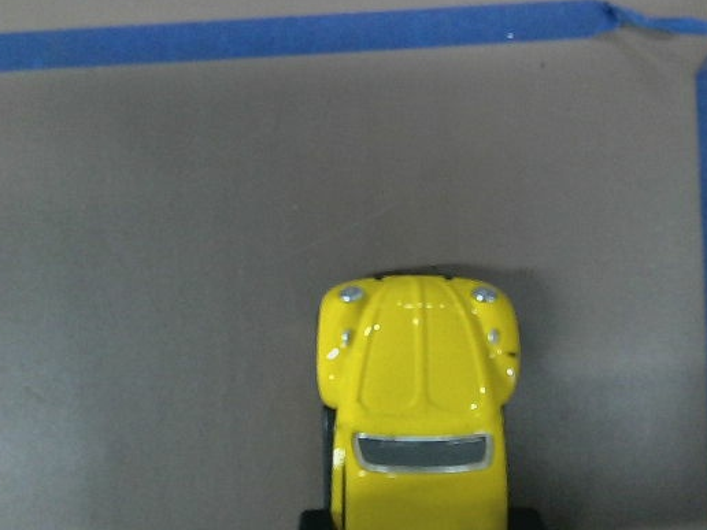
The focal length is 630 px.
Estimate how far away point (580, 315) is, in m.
0.171
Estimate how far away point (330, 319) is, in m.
0.147
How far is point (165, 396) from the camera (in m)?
0.171
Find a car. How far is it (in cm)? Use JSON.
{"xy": [417, 436], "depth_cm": 13.4}
